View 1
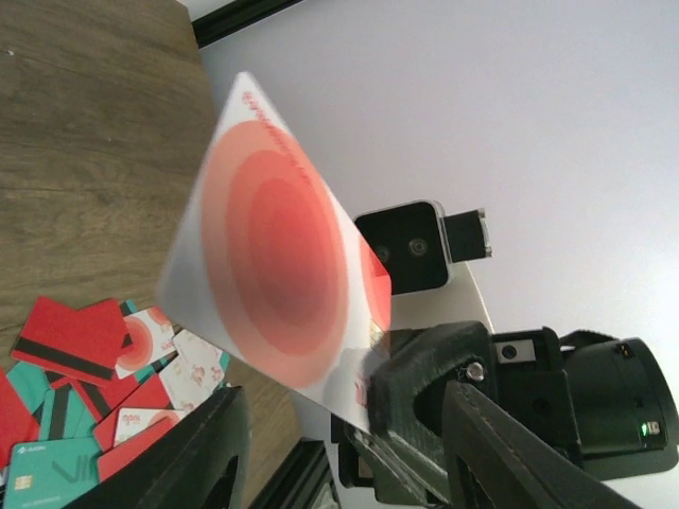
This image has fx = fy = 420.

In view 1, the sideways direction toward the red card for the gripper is left.
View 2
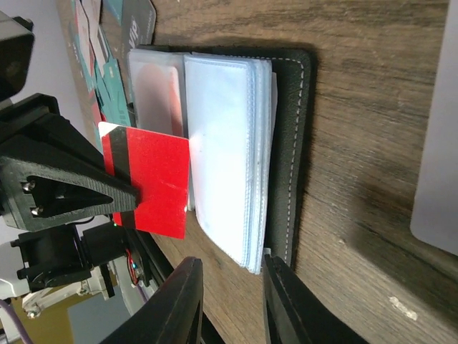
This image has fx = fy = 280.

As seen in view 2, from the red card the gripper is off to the right.
